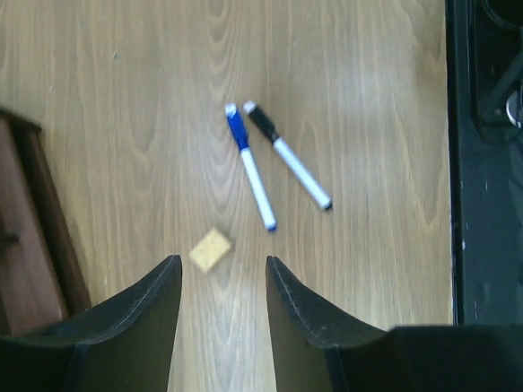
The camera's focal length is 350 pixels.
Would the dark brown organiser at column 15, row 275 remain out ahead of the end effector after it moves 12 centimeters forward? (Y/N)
N
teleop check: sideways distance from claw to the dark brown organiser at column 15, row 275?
left: 168 millimeters
